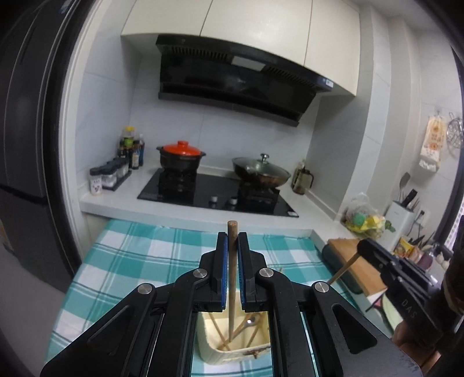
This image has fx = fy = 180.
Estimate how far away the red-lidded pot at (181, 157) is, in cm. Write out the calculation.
True size ≈ 20.0 cm
Edges: (159, 151), (200, 160)
Apparent size = sqrt((200 - 159)^2 + (160 - 151)^2) = 42 px
Depth = focal length * true size / apparent size = 180 * 20.0 / 42 = 85.7 cm
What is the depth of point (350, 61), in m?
0.63
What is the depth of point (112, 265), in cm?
40.5
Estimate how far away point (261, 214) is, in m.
0.79
